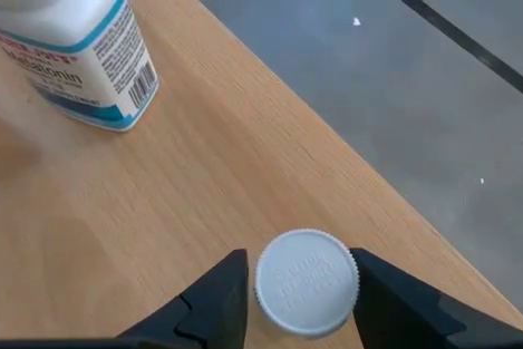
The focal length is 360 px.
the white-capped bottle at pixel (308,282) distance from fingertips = 2.4 cm
